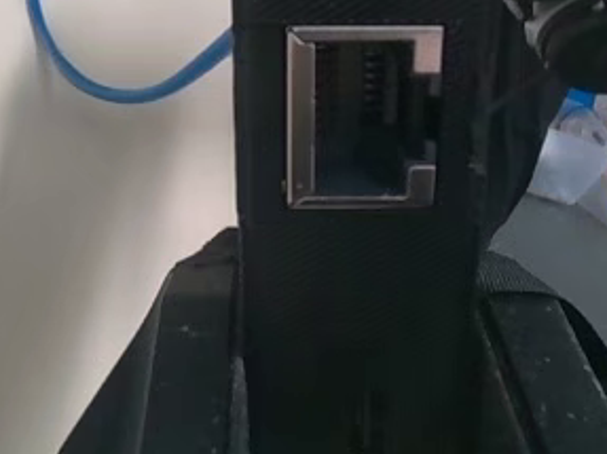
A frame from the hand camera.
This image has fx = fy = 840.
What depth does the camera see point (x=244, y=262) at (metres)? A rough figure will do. 0.08 metres
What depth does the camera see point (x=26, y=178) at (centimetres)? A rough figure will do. 27 centimetres
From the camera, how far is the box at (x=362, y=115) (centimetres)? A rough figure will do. 7 centimetres
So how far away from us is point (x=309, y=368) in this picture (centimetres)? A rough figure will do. 8 centimetres
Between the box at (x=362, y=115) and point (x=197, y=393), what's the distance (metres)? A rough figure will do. 0.03 metres
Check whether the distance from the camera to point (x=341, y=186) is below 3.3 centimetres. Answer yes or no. no
